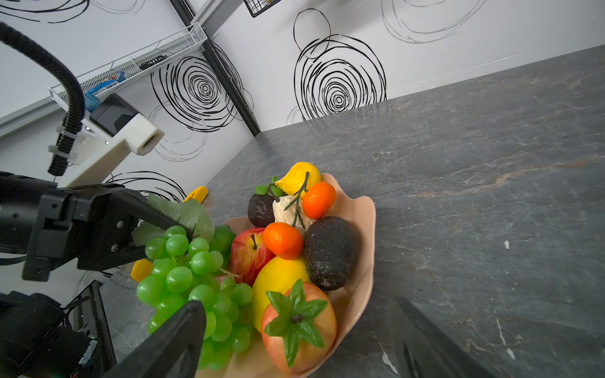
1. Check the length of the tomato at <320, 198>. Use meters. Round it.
0.04 meters
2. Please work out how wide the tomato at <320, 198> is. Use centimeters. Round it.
3 centimeters
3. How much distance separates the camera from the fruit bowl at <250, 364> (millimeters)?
192 millimeters
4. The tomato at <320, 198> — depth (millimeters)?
224 millimeters
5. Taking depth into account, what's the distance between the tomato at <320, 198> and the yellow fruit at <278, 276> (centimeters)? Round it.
9 centimeters
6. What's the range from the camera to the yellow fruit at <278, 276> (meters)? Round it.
0.22 meters
